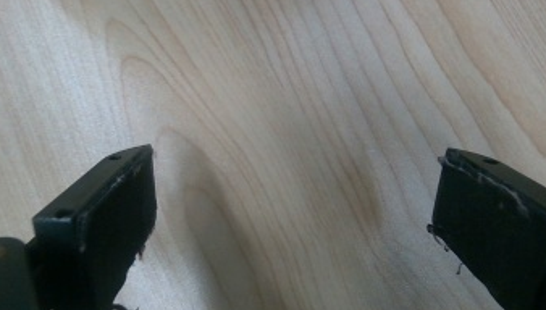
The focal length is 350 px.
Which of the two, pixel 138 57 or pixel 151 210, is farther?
pixel 138 57

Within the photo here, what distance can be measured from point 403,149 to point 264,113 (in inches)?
1.99

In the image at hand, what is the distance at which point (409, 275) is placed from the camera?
120mm

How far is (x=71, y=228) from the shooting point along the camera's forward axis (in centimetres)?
6.0

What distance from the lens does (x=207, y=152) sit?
0.120 meters

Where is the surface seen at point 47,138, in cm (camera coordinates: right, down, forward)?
(-7.7, -0.6, 11.6)

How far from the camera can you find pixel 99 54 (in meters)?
0.121

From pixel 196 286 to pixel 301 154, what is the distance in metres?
0.056

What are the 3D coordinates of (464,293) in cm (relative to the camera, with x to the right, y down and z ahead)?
(6.5, 4.7, 12.1)

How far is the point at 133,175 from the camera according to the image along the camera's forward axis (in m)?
0.081

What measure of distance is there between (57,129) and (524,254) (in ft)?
0.439

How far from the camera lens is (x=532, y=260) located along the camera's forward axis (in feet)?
0.222

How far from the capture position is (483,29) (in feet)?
0.436

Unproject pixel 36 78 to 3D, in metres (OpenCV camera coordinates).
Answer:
(-0.083, -0.027, 0.118)

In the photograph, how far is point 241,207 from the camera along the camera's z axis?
11.9cm

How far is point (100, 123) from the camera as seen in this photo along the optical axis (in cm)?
11.8

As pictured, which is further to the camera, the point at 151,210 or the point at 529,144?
the point at 529,144

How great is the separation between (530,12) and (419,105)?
2.31 inches

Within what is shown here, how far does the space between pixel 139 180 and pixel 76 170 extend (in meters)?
0.046
